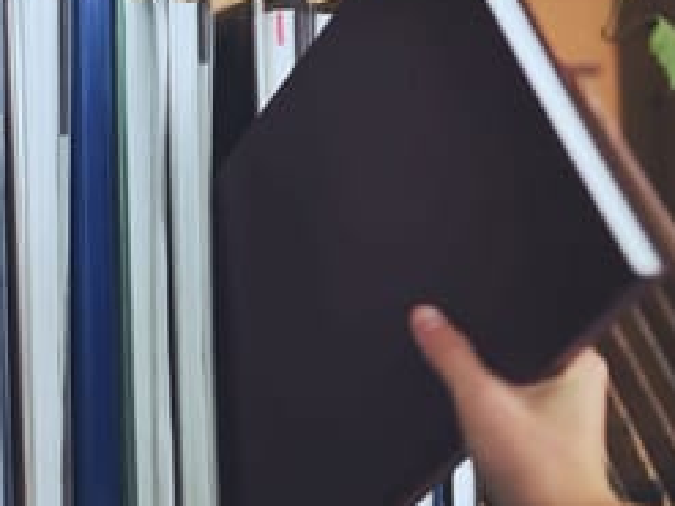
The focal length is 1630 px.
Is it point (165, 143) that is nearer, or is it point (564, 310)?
point (564, 310)

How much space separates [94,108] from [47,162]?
0.04m

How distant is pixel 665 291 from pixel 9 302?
1.86 feet

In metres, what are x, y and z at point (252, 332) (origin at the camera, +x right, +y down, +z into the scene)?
(-0.04, 0.04, 0.85)

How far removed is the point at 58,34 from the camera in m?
0.83

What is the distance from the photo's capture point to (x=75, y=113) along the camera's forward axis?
0.83 metres

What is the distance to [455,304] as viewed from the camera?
2.32 feet

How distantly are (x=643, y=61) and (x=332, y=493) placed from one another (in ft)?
2.10

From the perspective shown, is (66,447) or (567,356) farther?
(66,447)

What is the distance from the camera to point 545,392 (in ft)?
2.31

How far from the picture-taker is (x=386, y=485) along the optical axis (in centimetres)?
75

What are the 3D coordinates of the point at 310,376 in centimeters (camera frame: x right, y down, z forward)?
(-1, 6, 81)

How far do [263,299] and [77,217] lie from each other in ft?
0.34

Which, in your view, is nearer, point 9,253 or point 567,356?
point 567,356

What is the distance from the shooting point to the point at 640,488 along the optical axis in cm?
108

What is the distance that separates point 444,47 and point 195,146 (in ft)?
0.59

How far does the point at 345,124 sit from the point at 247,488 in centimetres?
20

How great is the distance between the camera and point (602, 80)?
133 centimetres

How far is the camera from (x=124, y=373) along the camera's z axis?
0.83 m

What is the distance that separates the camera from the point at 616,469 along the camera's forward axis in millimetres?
1120

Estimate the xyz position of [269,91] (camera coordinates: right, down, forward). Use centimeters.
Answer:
(-4, -9, 90)
